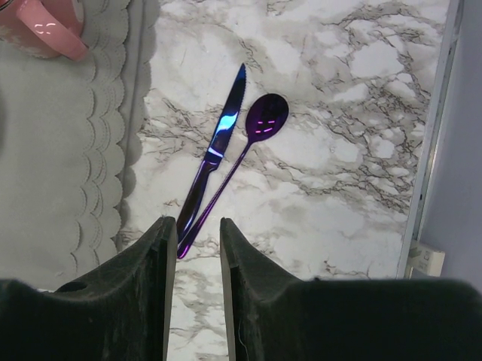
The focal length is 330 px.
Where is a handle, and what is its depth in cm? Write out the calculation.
Pixel: (53, 33)
Edge pixels: (42, 41), (60, 22)
Size in pixels = √((60 − 42)² + (41 − 22)²) = 26 px
Real size ≈ 1.9 cm
Depth = focal length × real size / size in pixels = 330 × 1.9 / 26 = 24.1 cm
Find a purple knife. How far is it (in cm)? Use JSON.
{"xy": [215, 154], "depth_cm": 36.2}
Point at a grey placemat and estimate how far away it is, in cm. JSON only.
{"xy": [22, 222], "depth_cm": 35.6}
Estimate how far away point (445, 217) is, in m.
0.389
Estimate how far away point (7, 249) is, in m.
0.357
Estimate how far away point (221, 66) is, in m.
0.354
